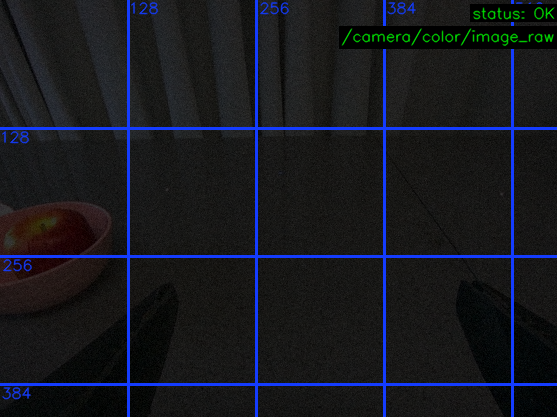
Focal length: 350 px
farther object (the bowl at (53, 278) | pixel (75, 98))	pixel (75, 98)
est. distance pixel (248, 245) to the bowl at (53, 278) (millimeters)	195
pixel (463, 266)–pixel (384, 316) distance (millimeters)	123
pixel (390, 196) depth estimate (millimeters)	508
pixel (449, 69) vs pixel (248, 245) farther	pixel (449, 69)
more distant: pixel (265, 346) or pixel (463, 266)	pixel (463, 266)
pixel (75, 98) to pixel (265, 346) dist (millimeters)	707
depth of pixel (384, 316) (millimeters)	306
